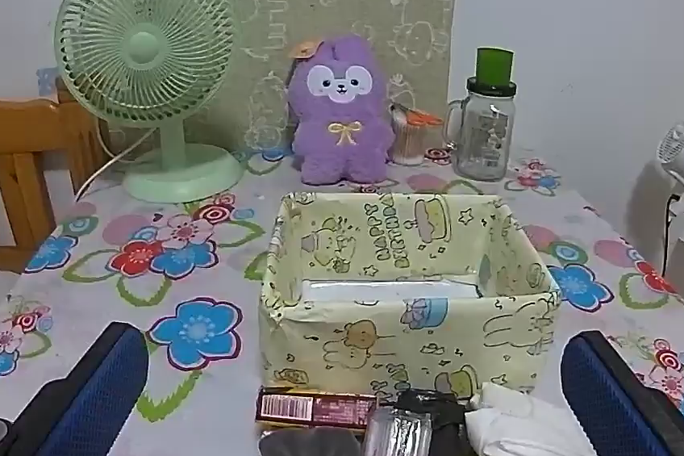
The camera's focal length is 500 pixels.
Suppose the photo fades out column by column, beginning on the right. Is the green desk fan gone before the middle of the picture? No
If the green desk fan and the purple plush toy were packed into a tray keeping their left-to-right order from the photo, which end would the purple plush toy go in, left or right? Right
